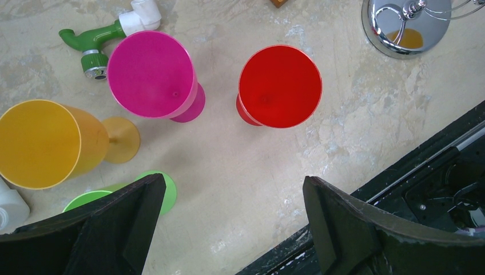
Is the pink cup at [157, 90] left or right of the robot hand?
My answer: left.
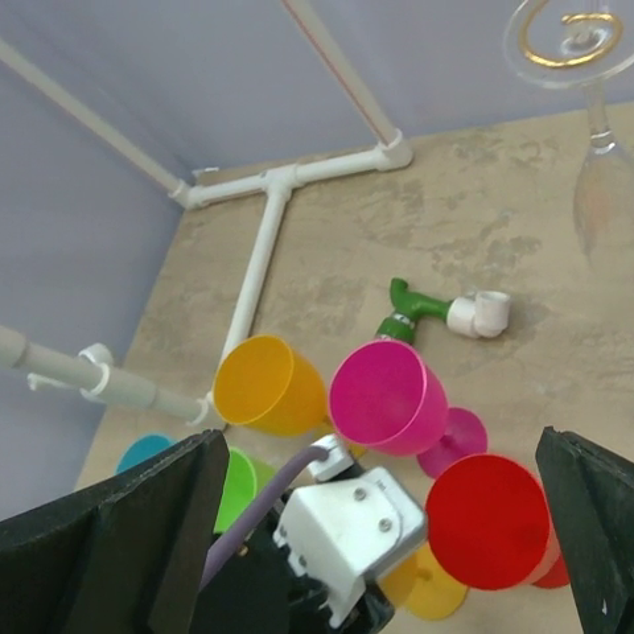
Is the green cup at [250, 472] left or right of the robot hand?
My answer: left.
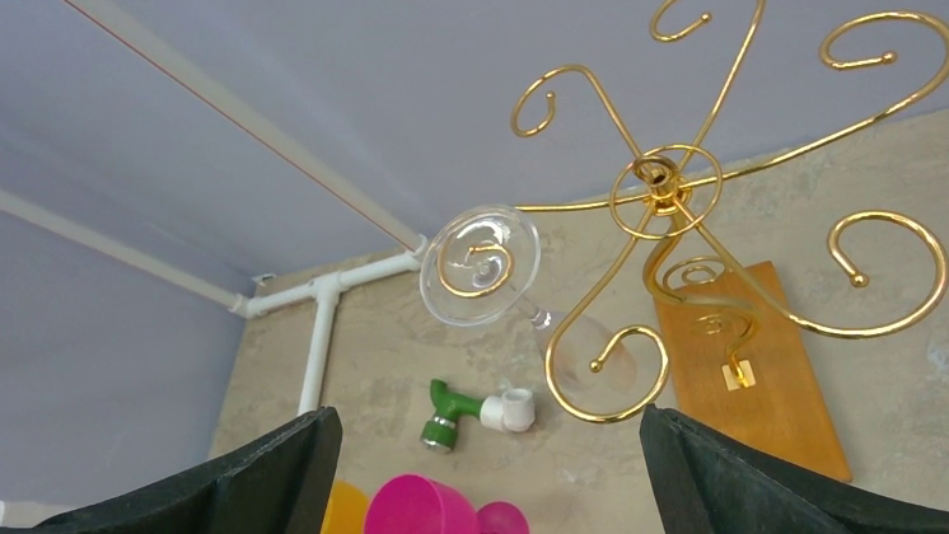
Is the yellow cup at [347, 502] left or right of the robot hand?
My answer: left.
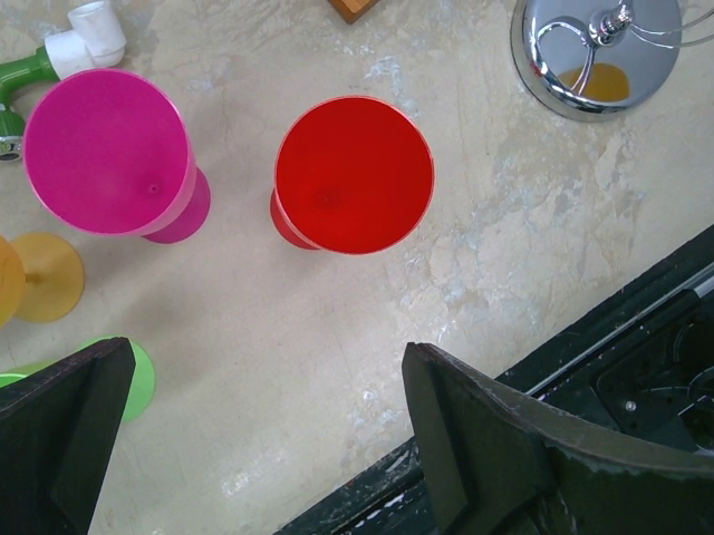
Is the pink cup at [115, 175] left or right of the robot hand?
My answer: left.
